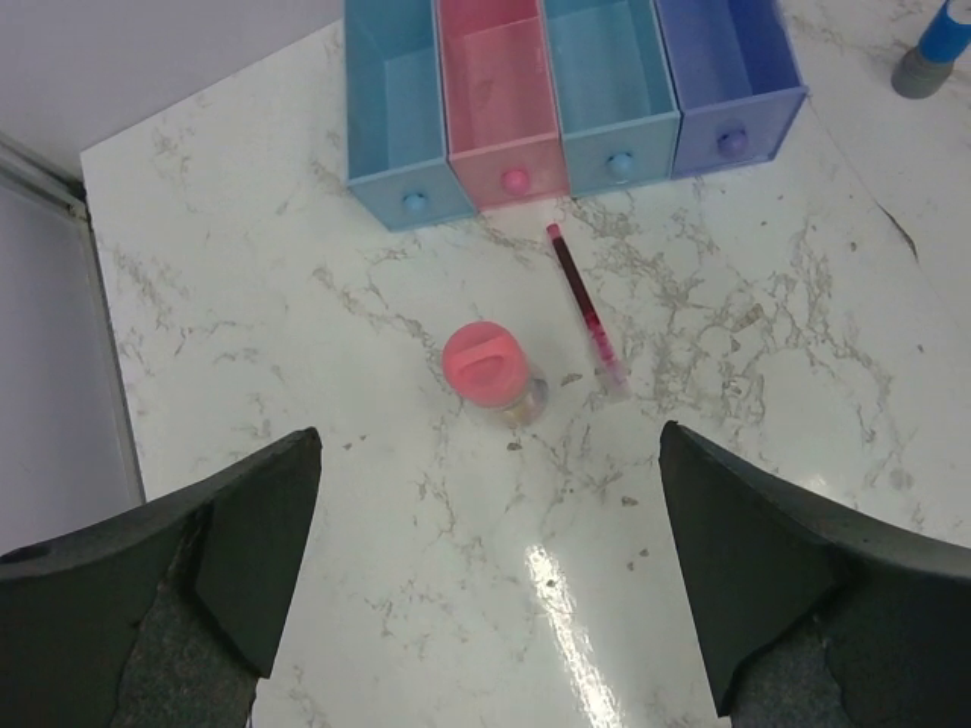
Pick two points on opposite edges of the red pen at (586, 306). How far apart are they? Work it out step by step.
Actual size ≈ 13.4 cm
Endpoints: (551, 224), (623, 390)
Size in the image = √((623 − 551)² + (390 − 224)²) = 181 px
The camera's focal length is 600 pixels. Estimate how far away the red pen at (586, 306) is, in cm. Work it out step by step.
Depth = focal length × actual size / size in the image = 600 × 13.4 / 181 = 44.4 cm
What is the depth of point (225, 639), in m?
0.098
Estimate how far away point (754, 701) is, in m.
0.096
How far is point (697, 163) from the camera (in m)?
0.419
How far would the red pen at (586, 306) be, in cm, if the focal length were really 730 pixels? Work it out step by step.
Depth = focal length × actual size / size in the image = 730 × 13.4 / 181 = 54.0 cm
